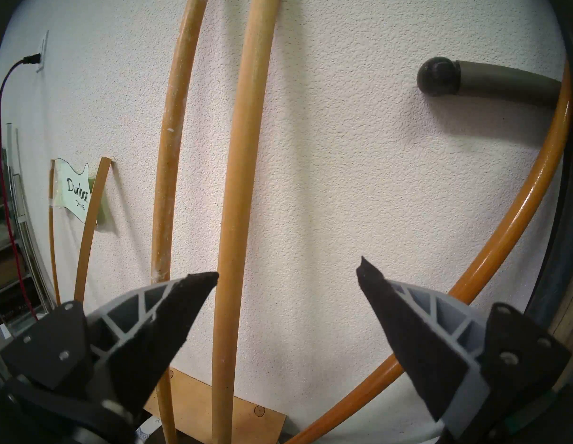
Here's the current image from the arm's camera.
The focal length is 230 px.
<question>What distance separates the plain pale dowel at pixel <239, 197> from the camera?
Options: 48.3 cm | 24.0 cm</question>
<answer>24.0 cm</answer>
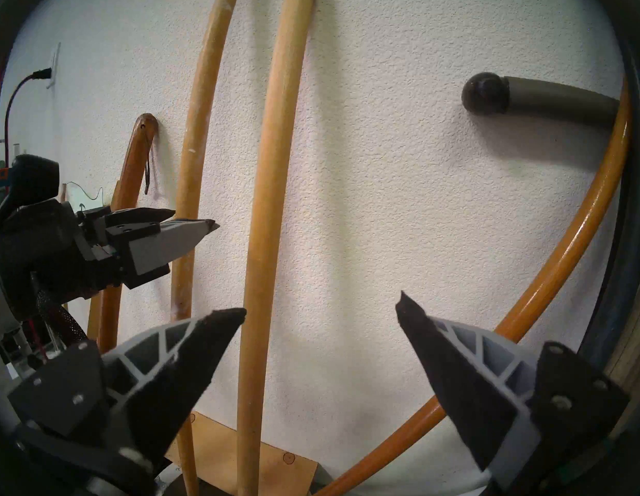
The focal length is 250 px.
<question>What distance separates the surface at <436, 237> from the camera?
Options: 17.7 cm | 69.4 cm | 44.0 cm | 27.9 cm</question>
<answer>27.9 cm</answer>
